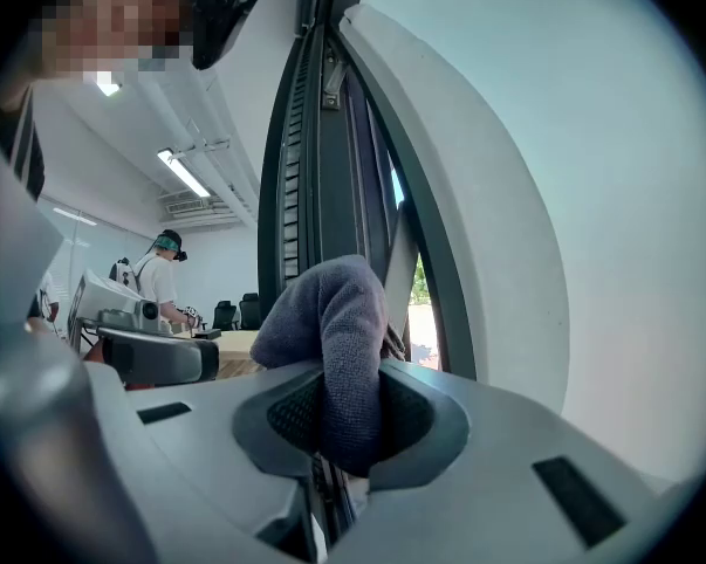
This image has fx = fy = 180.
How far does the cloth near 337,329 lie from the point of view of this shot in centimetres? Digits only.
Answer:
9.4
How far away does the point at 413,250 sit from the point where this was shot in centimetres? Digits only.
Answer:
16.8
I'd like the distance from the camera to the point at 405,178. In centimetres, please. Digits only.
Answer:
15.1
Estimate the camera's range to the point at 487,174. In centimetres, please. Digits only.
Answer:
11.7
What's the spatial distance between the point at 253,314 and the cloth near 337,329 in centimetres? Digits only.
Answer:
357.6
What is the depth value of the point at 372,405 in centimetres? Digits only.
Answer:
8.2
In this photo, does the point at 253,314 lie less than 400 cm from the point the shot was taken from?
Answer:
yes
